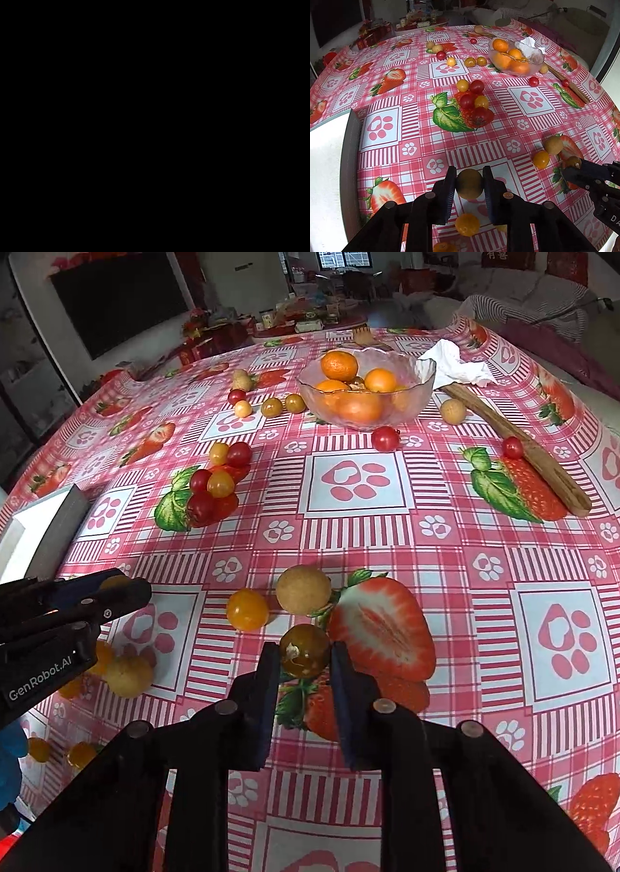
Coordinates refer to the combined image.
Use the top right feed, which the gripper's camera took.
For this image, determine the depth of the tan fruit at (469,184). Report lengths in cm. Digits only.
9.9

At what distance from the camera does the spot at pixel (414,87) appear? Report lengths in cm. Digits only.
22.2

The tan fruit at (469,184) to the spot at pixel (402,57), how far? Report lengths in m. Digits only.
0.346

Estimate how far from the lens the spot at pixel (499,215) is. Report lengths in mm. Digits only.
62

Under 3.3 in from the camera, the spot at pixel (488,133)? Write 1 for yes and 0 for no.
0

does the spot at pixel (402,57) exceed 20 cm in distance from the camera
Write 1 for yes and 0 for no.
1

